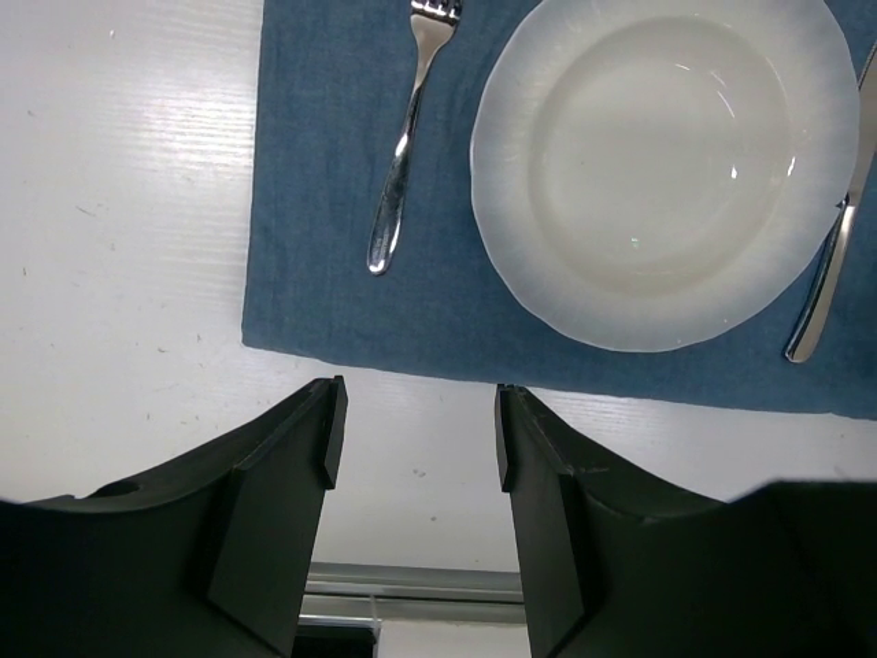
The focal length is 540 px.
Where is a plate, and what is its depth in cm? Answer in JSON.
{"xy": [665, 144], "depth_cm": 31.0}
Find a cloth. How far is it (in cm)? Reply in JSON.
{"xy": [440, 318], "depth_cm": 33.9}
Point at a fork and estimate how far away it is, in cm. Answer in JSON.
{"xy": [430, 23], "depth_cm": 28.6}
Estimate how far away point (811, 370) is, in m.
0.359
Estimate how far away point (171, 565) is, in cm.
6.3
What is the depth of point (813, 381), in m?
0.361
